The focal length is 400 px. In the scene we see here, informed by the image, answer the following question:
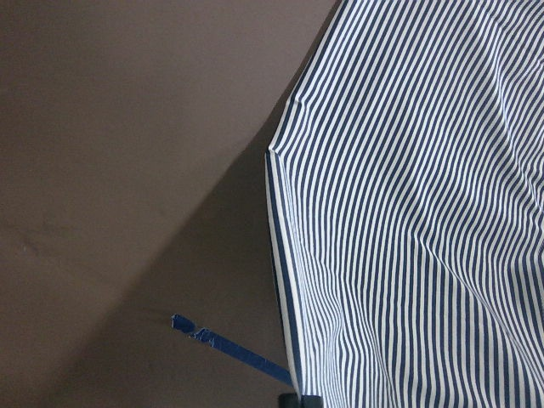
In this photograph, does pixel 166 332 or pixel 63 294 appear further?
pixel 166 332

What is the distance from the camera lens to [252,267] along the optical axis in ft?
0.97

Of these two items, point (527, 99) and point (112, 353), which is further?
point (527, 99)

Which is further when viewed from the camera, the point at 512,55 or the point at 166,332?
the point at 512,55

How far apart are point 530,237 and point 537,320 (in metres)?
0.08

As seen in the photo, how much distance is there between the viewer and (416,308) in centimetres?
33.7

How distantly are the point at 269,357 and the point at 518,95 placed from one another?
0.33 metres

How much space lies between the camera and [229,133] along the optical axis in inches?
11.19

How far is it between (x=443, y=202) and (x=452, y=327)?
0.11m

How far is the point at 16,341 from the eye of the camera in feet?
0.83

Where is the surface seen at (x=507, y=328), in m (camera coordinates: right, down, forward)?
(0.213, 0.111, 0.357)

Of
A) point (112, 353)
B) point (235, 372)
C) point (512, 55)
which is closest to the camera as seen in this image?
point (112, 353)

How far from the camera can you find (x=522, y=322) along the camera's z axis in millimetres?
366

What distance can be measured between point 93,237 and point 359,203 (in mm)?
200

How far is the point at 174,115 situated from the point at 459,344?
30.0 centimetres

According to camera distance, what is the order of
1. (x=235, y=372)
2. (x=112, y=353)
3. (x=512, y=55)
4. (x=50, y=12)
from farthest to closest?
1. (x=512, y=55)
2. (x=235, y=372)
3. (x=112, y=353)
4. (x=50, y=12)

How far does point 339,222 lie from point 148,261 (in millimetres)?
147

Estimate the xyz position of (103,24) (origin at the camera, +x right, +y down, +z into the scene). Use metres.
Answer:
(-0.110, -0.118, 0.256)

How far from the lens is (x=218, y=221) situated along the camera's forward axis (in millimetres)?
286

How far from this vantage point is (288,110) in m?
0.29

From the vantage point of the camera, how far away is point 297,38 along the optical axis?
29.5 cm

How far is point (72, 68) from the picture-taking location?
0.25 meters

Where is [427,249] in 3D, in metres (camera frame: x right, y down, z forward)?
(0.135, 0.038, 0.346)
